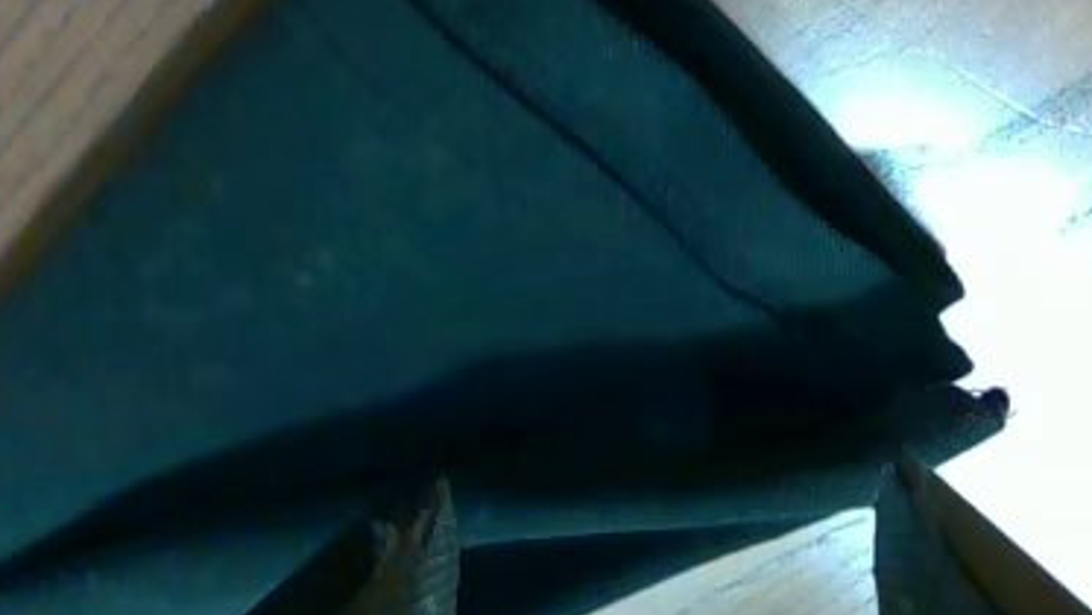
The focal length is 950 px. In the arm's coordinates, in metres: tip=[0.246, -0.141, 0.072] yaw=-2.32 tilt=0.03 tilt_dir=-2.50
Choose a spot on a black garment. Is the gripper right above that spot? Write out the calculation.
Black garment: pixel (496, 250)
Spot straight below the gripper: (648, 202)
Error right in the image ≈ -0.027 m
Error up in the image ≈ -0.010 m
Image right, in the arm's axes = (cos(yaw), sin(yaw)) = (cos(-2.32), sin(-2.32)) = (-0.681, -0.732)
Image up, in the arm's axes = (-sin(yaw), cos(yaw)) = (0.732, -0.681)
Move = error right × image right + error up × image up = -0.027 × (-0.681, -0.732) + (-0.010) × (0.732, -0.681) = (0.011, 0.027) m
Goal = tip + move = (0.246, -0.141) + (0.011, 0.027) = (0.257, -0.114) m
Distance to move = √(0.011² + 0.027²) = 0.029 m
Lined up (within 0.02 m)? 0.029 ≥ 0.02, so no
